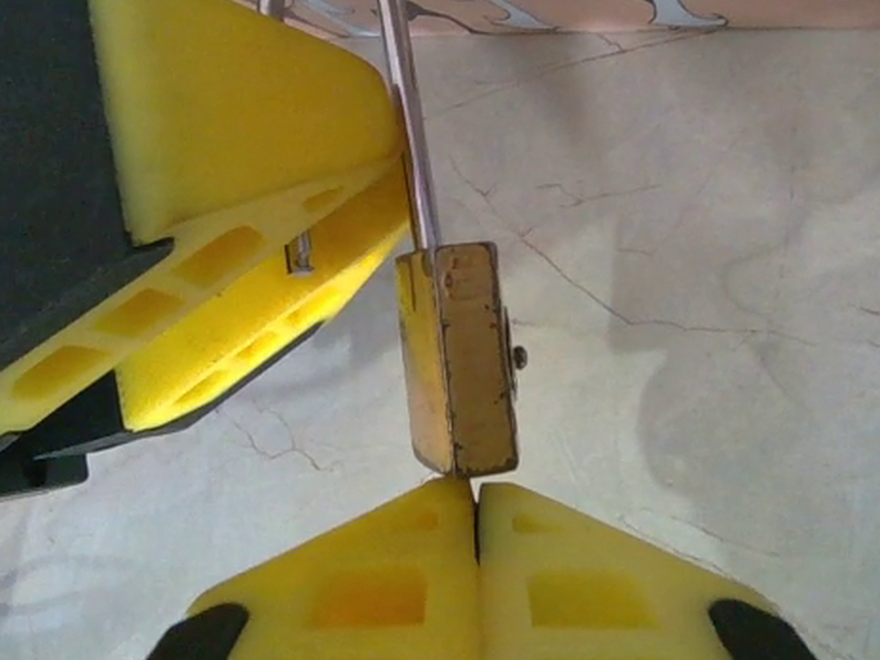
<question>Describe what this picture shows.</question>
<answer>Yellow gripper fingers on the left hold a worn, brass-coloured padlock by its long metal shackle above a pale, cracked-looking surface, with another pair of yellow fingers at the bottom edge.</answer>
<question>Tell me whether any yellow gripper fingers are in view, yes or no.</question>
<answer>Yes, there are.</answer>
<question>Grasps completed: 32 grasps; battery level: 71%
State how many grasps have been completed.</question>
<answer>32 grasps have been completed.</answer>
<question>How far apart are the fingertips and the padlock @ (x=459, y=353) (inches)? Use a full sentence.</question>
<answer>Distance from the claw tips to the padlock @ (x=459, y=353) is estimated at 0.9 inches.</answer>
